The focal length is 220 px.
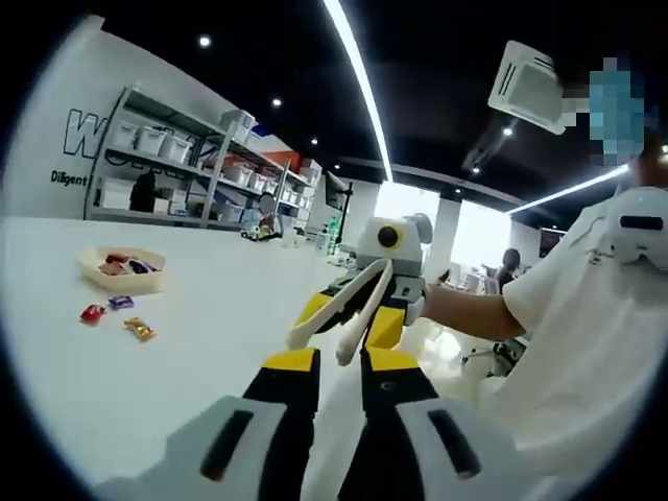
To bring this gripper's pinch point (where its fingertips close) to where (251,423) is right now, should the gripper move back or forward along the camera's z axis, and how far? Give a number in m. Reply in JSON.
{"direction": "back", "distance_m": 0.077}

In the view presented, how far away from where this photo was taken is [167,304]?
27.2 cm

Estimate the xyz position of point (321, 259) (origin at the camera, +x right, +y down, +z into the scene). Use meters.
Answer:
(-0.095, 0.046, 1.241)

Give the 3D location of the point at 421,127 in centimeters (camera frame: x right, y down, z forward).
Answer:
(139.9, -209.4, 313.1)

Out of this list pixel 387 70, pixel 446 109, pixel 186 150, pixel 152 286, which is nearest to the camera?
pixel 152 286

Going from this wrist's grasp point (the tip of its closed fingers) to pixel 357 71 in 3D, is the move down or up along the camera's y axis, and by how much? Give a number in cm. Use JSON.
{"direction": "up", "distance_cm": 195.1}

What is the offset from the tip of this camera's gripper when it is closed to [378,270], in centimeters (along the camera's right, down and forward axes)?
(4.2, -3.1, 9.0)

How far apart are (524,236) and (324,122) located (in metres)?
5.77

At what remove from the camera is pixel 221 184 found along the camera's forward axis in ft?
8.29

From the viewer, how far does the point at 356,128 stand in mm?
3747

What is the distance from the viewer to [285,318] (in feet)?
1.24

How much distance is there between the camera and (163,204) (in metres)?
1.76

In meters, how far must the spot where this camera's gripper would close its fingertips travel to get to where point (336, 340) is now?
0.24

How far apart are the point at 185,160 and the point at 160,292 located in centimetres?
271.6

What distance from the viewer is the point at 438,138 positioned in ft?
10.75

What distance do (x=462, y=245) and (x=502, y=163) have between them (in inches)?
94.35

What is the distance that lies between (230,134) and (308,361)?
2.81 m

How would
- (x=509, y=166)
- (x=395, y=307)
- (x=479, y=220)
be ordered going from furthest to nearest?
(x=479, y=220) > (x=509, y=166) > (x=395, y=307)

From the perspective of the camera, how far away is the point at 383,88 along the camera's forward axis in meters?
2.38

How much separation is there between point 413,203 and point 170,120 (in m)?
5.43

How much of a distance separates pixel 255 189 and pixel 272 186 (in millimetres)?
577

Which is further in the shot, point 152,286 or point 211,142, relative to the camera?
point 211,142

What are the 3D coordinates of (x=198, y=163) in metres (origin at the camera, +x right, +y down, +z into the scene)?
(-1.838, -1.153, 2.298)

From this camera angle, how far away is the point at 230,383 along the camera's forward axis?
17.6 cm

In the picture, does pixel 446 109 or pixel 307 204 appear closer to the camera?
pixel 446 109

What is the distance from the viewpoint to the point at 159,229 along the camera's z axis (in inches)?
31.79

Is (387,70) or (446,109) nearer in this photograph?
(387,70)
